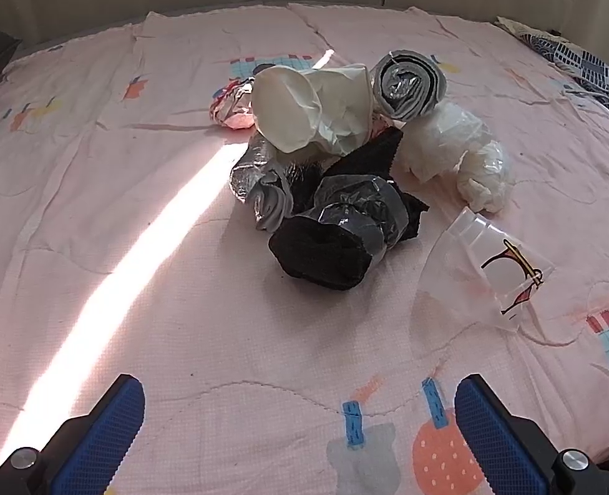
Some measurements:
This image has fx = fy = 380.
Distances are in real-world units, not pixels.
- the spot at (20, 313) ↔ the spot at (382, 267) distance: 24.6 cm
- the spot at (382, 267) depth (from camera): 24.4 cm
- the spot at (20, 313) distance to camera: 20.5 cm
